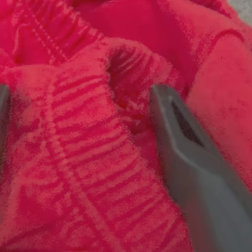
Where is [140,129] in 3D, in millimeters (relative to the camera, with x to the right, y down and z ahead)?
(4, 1, 103)

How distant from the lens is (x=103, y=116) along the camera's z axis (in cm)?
8.7

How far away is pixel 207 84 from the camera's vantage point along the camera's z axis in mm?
96

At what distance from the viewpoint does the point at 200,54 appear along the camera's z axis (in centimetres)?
10.3

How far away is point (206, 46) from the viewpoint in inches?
4.03

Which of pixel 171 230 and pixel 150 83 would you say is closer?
pixel 171 230

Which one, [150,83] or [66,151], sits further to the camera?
[150,83]

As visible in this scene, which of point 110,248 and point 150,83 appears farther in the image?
point 150,83

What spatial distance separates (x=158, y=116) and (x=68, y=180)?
0.03m

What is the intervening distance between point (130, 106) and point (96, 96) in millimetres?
19

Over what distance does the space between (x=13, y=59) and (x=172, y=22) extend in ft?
0.16

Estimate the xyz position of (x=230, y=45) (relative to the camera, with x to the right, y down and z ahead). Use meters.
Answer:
(0.027, -0.021, 0.097)

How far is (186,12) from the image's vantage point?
0.11m

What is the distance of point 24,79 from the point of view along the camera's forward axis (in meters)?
0.10

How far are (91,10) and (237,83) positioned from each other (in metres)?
0.06

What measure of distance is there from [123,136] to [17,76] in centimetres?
3.7

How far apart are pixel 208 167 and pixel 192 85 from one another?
0.03 meters

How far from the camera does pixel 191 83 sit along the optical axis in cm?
10.8

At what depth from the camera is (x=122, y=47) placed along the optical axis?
9.9 centimetres

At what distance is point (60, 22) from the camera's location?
0.11m

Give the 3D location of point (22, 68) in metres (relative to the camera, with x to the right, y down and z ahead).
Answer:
(-0.029, -0.016, 0.104)
